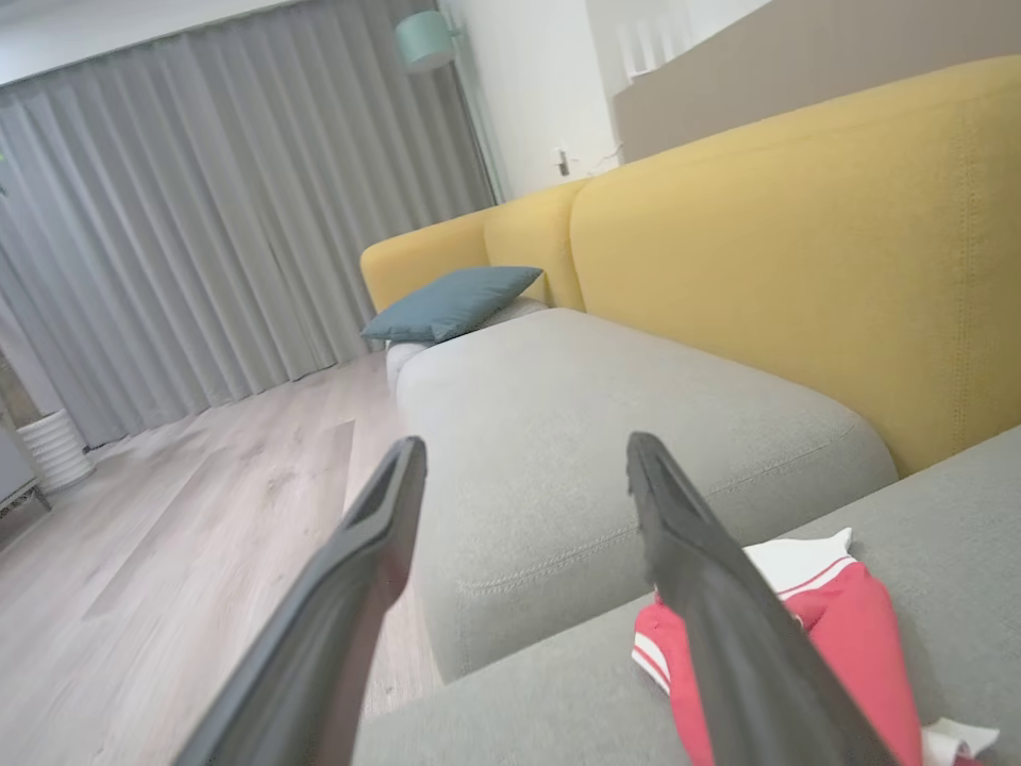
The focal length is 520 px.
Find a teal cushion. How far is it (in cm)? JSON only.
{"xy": [454, 301], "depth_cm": 159.3}
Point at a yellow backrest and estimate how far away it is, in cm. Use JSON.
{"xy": [853, 245], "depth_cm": 59.3}
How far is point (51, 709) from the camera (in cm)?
102.4
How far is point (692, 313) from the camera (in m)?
0.974
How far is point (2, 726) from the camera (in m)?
1.008
